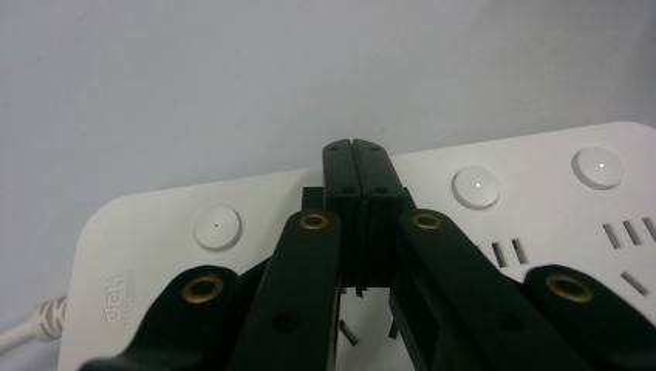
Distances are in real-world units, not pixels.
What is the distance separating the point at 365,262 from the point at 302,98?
4.31 inches

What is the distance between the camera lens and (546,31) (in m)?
0.18

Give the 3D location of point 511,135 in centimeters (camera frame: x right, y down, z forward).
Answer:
(8.4, -2.3, 15.4)

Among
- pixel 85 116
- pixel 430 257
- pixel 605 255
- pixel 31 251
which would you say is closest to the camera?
pixel 430 257

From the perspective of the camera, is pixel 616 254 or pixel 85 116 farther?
pixel 85 116

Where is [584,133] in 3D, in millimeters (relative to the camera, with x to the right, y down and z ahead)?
(91, -18, 118)

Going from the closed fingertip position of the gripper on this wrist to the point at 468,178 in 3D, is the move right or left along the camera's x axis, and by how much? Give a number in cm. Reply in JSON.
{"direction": "right", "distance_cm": 3.6}

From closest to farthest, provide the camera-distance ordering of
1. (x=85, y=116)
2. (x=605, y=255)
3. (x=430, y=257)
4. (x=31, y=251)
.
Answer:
(x=430, y=257)
(x=605, y=255)
(x=31, y=251)
(x=85, y=116)

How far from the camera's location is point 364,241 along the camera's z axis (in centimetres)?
7.8

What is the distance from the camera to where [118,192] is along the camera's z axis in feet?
0.49

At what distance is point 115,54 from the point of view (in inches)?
7.24

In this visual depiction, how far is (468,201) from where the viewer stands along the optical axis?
107mm

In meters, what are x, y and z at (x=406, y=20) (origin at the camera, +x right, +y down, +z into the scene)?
(0.043, -0.092, 0.186)

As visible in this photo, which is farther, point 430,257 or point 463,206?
point 463,206

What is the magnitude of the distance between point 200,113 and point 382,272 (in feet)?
0.42

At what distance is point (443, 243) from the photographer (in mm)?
63

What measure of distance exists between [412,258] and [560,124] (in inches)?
5.43

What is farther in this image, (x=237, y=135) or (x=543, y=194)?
(x=237, y=135)

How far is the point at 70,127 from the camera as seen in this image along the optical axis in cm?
16.5

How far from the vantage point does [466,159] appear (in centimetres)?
11.6

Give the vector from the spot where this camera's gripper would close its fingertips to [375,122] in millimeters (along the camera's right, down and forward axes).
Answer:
(12, -32, 48)

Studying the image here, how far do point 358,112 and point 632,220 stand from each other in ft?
0.36

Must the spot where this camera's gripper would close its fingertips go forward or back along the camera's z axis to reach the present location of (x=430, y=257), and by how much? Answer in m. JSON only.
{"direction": "back", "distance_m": 0.052}

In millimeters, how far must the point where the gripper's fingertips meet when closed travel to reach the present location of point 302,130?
59

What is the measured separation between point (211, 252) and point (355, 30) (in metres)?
0.14

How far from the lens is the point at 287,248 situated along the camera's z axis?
0.205 feet

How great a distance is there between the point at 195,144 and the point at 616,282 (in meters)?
0.17
